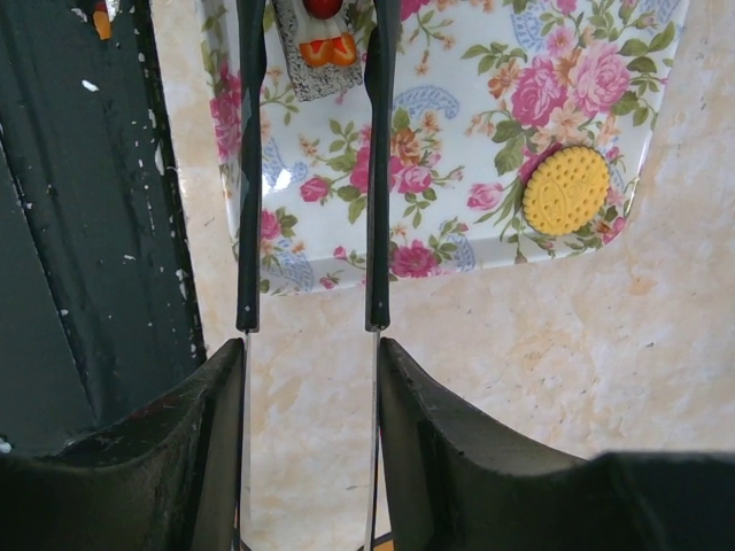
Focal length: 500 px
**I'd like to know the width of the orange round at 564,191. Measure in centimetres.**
4.9 centimetres wide.

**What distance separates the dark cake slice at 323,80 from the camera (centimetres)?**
I'd estimate 18.2 centimetres.

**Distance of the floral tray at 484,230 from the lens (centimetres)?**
Close to 27.1 centimetres.

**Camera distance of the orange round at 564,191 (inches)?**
Roughly 10.2 inches.

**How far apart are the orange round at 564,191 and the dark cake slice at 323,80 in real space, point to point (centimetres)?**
Just about 15.1 centimetres.

